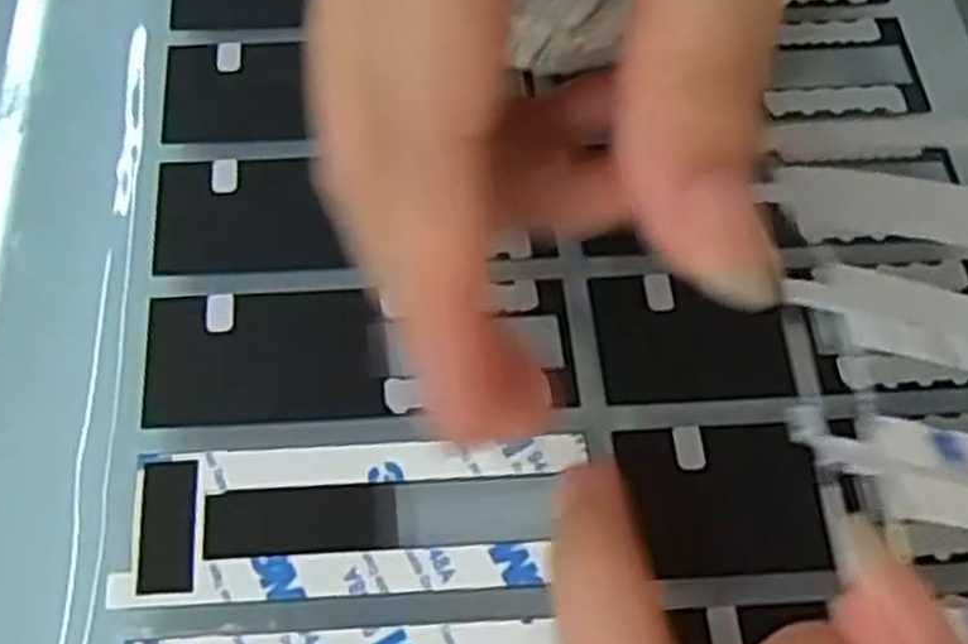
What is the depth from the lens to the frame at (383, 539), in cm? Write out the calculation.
Edges: (106, 602), (584, 446)
Real size across the line of sight ~ 9.5 cm
Size in the image = sqrt((584 - 106)**2 + (602 - 446)**2) = 503 px
Focal length ~ 980 px
Depth = focal length * real size / size in the image = 980 * 9.5 / 503 = 18.5 cm
